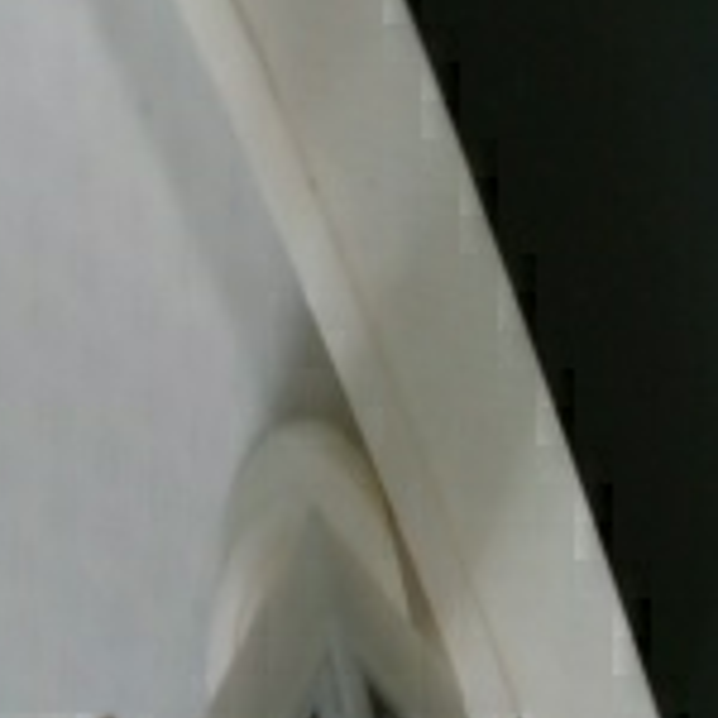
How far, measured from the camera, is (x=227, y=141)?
5.33 inches

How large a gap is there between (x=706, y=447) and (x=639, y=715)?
0.041 metres

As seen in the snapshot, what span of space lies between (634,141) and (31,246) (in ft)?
0.364

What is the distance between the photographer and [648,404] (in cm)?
14.9

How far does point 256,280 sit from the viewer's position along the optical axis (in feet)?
0.455

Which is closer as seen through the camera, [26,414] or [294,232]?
[294,232]

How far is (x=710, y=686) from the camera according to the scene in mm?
158

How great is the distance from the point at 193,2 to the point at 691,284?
99mm

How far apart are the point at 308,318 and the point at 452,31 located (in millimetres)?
39

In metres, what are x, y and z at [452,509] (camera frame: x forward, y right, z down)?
(0.120, 0.015, 0.014)

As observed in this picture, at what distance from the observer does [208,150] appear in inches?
5.32

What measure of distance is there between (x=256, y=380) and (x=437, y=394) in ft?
0.129

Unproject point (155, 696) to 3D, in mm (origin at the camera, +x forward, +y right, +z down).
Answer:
(138, -37, 34)

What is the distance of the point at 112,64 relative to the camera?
13.3 centimetres

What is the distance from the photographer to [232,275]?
0.453 feet

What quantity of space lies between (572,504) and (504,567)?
0.040ft

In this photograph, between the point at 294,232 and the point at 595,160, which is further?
the point at 595,160

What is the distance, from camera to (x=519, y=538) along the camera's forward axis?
121 millimetres

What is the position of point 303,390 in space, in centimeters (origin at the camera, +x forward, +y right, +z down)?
(14.2, -1.0, 0.3)

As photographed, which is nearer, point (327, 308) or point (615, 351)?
point (327, 308)

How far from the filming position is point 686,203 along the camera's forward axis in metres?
0.146
